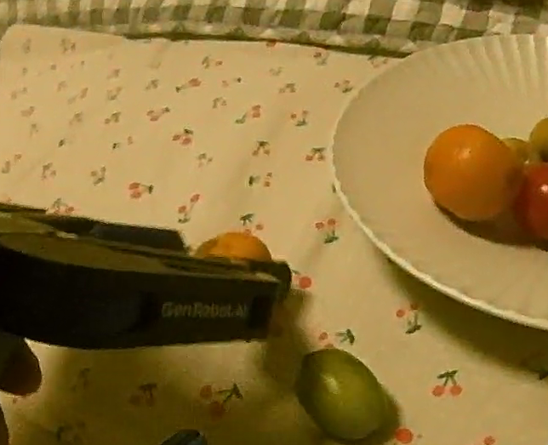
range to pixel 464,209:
24.6 centimeters
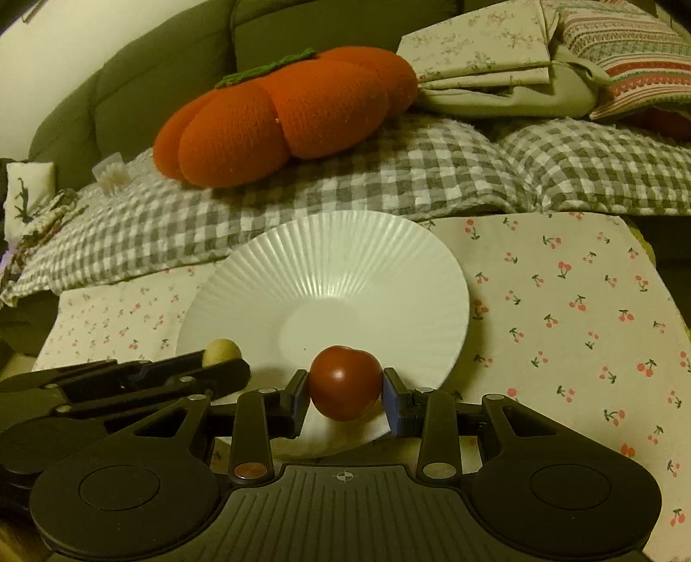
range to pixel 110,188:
50.4 centimeters
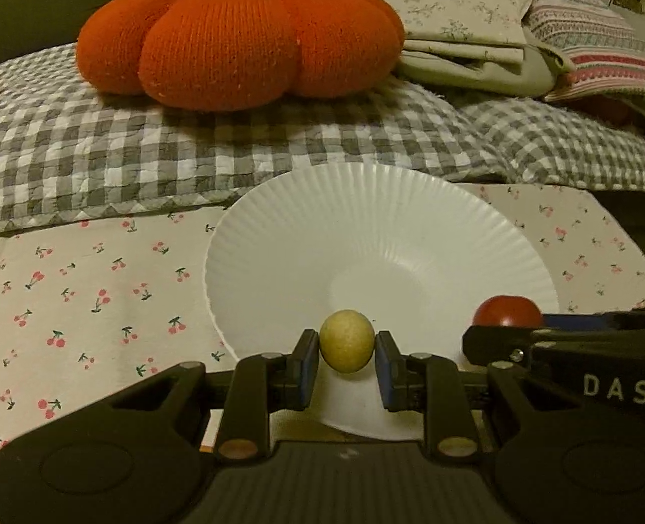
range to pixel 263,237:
23.4 centimeters
